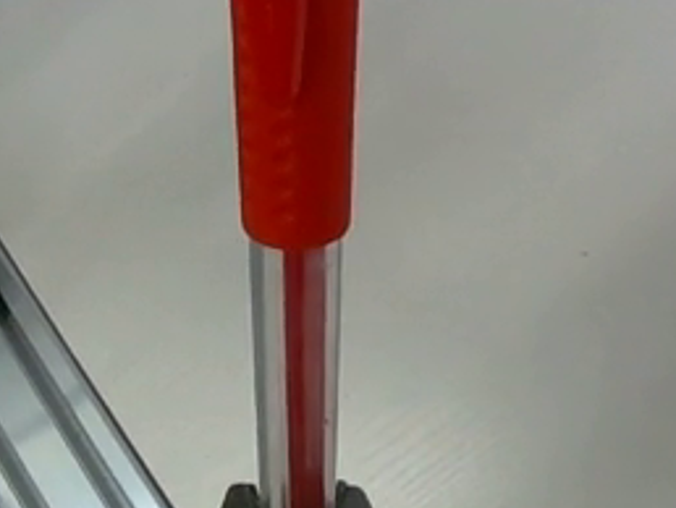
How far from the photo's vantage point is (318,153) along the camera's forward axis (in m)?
0.085

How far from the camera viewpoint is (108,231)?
42.3 cm

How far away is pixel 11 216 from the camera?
1.446 ft

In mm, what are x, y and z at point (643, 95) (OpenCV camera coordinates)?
(108, -55, 372)

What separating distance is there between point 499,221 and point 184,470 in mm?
148

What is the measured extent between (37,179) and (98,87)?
0.047 metres

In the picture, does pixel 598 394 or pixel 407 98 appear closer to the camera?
pixel 598 394

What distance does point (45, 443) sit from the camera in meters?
0.401

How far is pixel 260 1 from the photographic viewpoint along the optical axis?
0.078 metres

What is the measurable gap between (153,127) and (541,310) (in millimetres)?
180

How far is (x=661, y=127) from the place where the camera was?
14.42 inches

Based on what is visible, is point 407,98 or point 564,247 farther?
point 407,98

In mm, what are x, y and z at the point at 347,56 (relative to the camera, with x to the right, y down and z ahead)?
(1, -15, 82)

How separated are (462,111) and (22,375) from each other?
0.671ft

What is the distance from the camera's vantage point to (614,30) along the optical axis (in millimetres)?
383

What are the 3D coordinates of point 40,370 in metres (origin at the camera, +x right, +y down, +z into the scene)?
(-0.121, 0.048, 0.412)

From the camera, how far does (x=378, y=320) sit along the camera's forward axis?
0.375m

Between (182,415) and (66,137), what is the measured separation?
137 mm

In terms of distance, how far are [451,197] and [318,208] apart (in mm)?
297

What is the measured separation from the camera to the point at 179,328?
0.399 m
